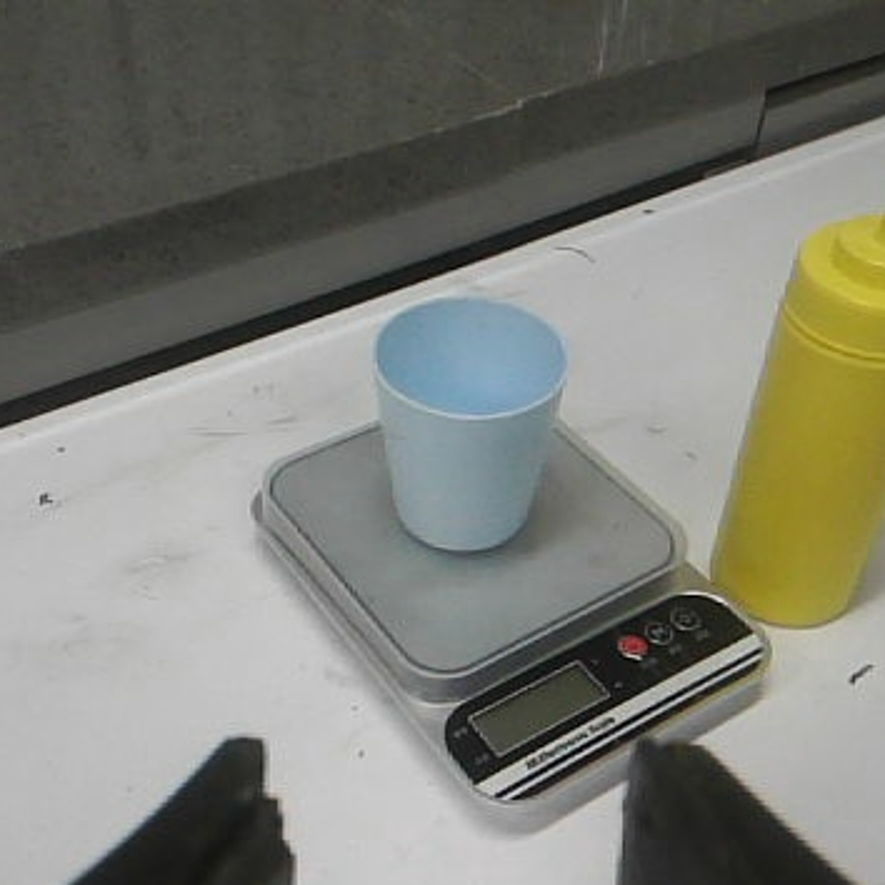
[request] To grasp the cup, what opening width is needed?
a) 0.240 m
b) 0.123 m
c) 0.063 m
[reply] c
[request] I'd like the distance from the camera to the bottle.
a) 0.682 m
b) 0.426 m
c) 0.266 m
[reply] b
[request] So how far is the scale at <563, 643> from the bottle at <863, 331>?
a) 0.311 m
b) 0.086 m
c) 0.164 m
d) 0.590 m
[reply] c
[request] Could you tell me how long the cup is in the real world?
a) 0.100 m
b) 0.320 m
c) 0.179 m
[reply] a
